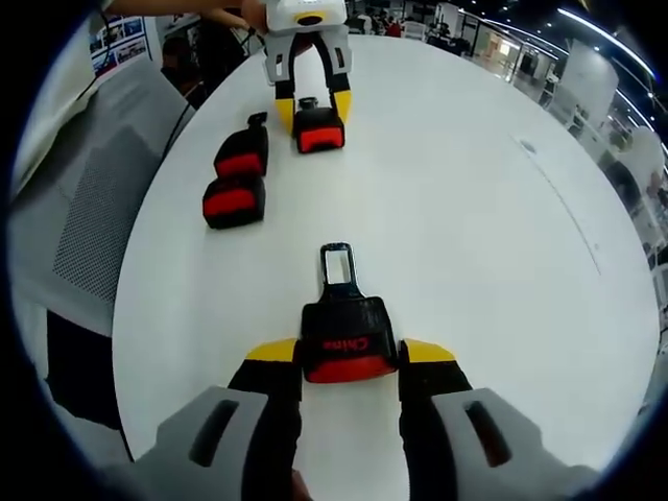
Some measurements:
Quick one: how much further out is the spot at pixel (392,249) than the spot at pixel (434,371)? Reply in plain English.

Depth difference is 9.3cm.

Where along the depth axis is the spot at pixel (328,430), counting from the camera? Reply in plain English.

10.0cm or so.

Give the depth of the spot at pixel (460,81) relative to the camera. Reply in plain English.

38.9cm, roughly.

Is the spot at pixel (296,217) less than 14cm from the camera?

No.

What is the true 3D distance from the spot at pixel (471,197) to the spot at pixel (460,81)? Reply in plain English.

I get 46.0cm.

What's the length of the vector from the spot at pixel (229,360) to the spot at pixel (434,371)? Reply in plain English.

It comes to 12.4cm.

